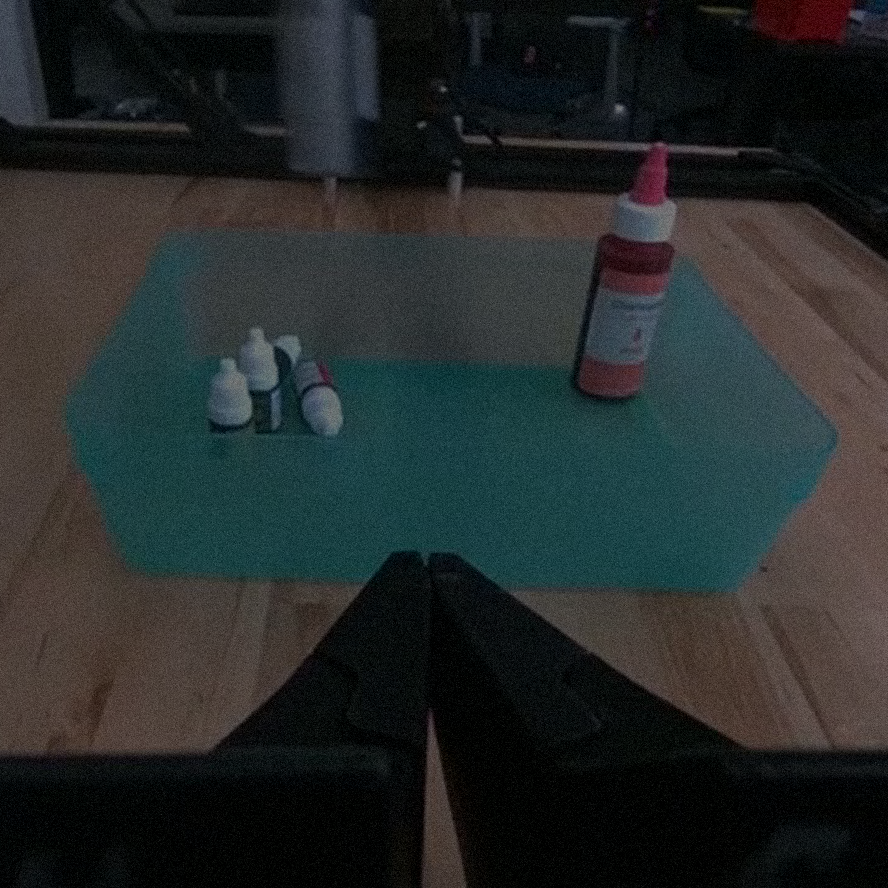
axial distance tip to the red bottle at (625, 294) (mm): 273
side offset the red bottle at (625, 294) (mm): right by 114
